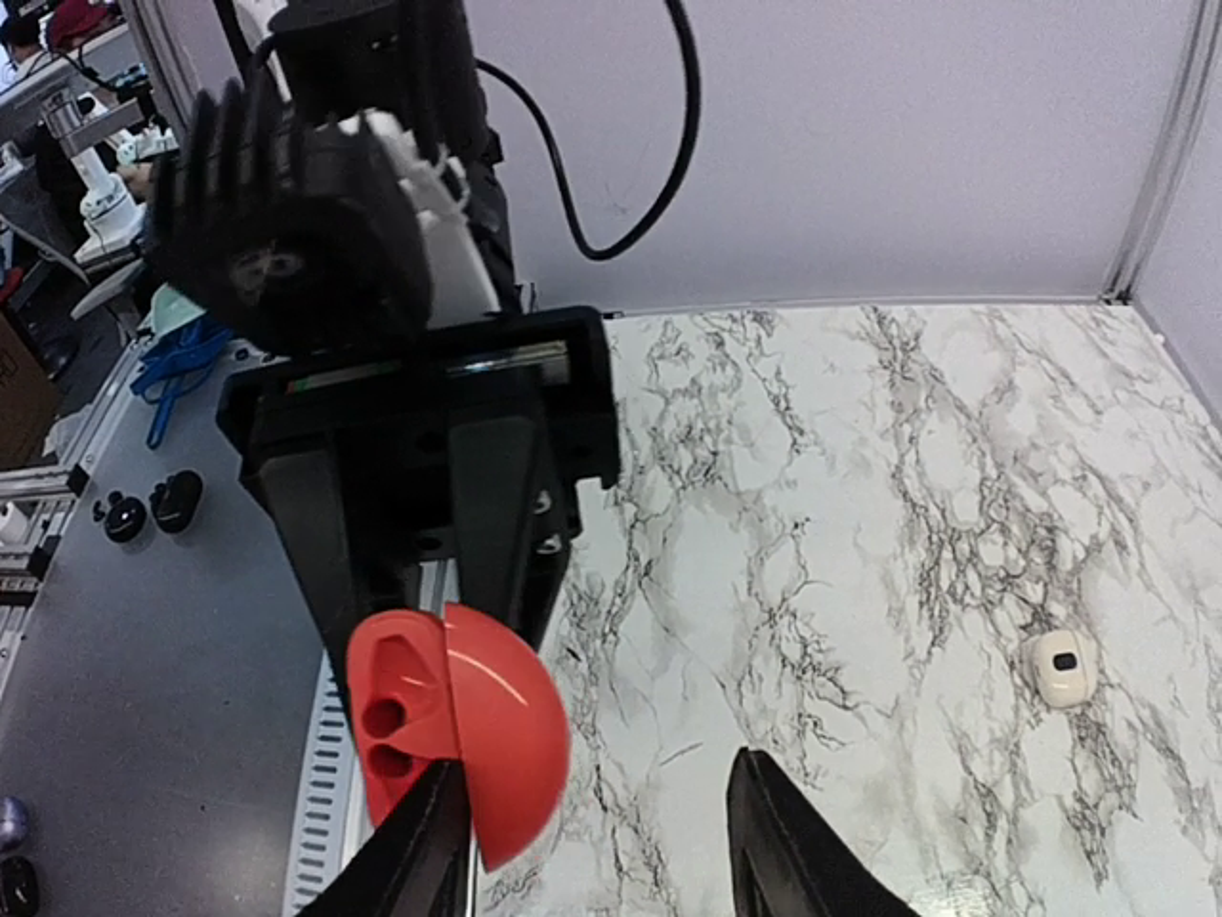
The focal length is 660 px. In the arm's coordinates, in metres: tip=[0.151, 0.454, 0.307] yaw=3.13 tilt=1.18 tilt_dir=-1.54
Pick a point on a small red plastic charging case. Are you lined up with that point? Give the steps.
Small red plastic charging case: pixel (455, 688)
Spot straight below the gripper: (652, 890)
Offset right in the picture ≈ -0.022 m
Offset up in the picture ≈ 0.015 m
Picture right, in the arm's axes = (cos(yaw), sin(yaw)) = (cos(3.13), sin(3.13)) = (-1.000, 0.012)
Picture up, in the arm's axes = (-sin(yaw), cos(yaw)) = (-0.012, -1.000)
Move = offset right * picture right + offset up * picture up = -0.022 * (-1.000, 0.012) + 0.015 * (-0.012, -1.000) = (0.022, -0.015) m
Target = tip + move = (0.151, 0.454) + (0.022, -0.015) = (0.173, 0.439) m
Distance to move = sqrt(0.022^2 + (-0.015)^2) = 0.027 m
Lined up (within 0.02 m)? 0.027 >= 0.02, so no
